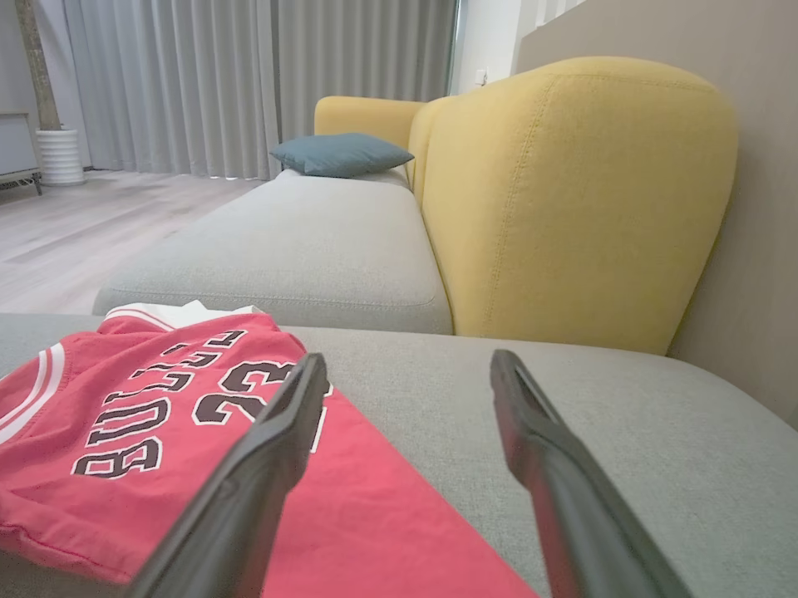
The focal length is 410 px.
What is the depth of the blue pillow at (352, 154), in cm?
172.7
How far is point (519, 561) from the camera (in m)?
0.22
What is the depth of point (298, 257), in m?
0.69
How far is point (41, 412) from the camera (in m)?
0.27
